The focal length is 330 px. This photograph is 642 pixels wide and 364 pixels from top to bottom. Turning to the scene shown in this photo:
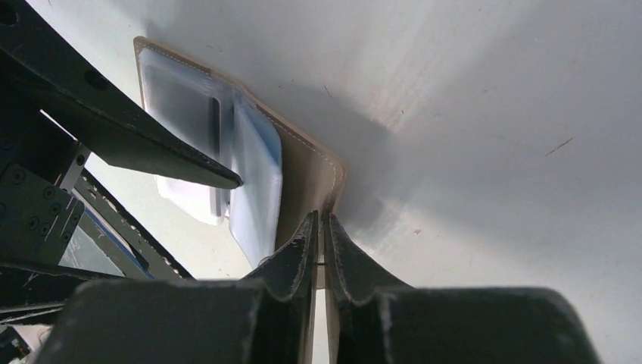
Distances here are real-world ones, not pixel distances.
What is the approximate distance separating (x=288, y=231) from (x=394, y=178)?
78 mm

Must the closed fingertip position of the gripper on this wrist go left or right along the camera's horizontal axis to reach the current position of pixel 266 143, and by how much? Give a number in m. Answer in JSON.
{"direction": "left", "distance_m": 0.025}

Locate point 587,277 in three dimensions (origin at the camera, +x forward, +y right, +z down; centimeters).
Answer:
(12.2, 10.0, 3.6)

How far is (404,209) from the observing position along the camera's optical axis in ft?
0.50

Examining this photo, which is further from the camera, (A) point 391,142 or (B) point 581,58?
(A) point 391,142

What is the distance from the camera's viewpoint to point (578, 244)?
119 millimetres

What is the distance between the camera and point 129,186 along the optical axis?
1.000 feet

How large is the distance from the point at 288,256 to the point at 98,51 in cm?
23.6

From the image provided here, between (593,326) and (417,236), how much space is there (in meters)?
0.07

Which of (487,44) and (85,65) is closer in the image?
(487,44)

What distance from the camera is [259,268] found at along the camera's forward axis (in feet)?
0.28

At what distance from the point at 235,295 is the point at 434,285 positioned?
0.15 m

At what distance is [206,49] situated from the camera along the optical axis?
17.5 centimetres

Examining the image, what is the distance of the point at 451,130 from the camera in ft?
0.41

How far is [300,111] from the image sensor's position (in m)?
0.16

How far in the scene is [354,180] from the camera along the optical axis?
6.31 inches

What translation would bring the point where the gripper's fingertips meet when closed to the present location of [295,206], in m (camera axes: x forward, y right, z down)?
(0.034, -0.014, -0.003)

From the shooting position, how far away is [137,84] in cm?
22.4

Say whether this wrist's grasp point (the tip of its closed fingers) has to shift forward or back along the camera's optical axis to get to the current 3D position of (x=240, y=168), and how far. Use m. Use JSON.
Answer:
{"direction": "forward", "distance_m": 0.031}

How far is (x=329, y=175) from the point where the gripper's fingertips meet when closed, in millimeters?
25

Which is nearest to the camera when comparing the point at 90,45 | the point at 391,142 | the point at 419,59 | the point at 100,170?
the point at 419,59

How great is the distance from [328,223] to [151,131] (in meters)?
0.09

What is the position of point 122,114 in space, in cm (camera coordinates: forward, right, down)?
(14.0, -8.7, -2.9)

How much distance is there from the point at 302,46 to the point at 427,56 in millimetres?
55

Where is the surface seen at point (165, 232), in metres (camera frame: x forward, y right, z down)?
(0.308, -0.150, 0.047)

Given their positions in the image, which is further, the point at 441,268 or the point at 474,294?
the point at 441,268

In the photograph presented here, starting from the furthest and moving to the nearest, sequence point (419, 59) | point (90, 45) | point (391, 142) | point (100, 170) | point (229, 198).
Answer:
point (100, 170), point (90, 45), point (229, 198), point (391, 142), point (419, 59)
